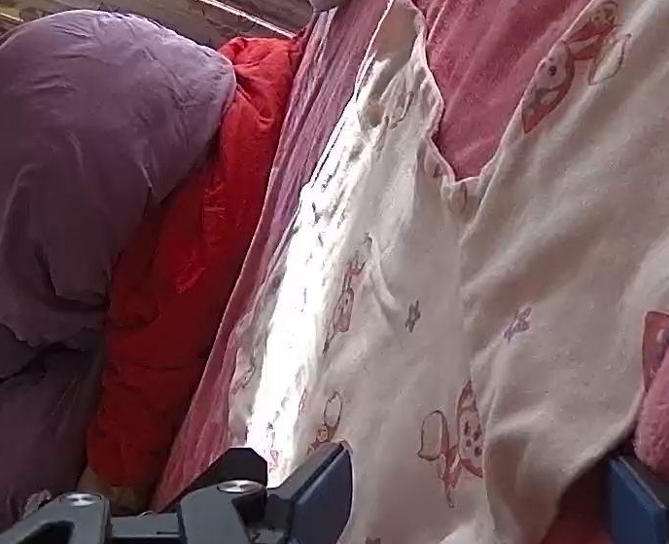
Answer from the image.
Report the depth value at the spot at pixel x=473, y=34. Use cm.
31.2 cm.

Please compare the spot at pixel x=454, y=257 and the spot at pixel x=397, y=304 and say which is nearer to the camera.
The spot at pixel x=454, y=257.

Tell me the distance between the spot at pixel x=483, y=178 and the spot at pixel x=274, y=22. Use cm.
226.0 cm.

